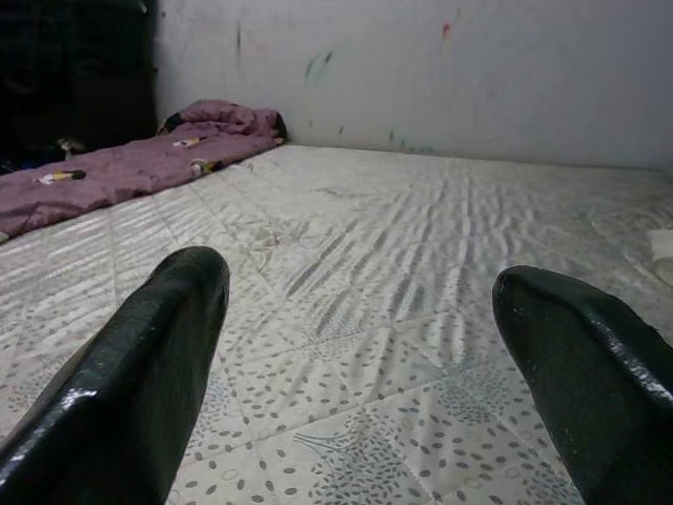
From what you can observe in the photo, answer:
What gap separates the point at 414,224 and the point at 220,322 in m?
0.734

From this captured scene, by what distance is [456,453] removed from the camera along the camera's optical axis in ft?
1.087

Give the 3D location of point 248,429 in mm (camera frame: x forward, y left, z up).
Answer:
(352, 73, -148)

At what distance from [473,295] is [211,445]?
375 mm

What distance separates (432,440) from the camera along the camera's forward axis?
0.344m

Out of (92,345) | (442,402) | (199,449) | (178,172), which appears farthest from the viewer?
(178,172)

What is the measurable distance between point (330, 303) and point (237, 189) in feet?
1.899

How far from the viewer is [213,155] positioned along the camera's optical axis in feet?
4.143

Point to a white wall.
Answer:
(421, 75)

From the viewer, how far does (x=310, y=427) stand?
35.5 centimetres

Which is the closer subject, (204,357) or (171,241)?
(204,357)

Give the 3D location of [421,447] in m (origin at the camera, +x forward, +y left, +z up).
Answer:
(0.337, -0.066, -0.156)

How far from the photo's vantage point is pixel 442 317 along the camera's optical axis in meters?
0.515

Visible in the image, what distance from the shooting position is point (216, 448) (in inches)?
13.14

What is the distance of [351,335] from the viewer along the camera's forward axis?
47.7cm

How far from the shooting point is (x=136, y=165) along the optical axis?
1135mm

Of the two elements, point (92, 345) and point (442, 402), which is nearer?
point (92, 345)

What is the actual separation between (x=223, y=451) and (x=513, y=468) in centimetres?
22.3
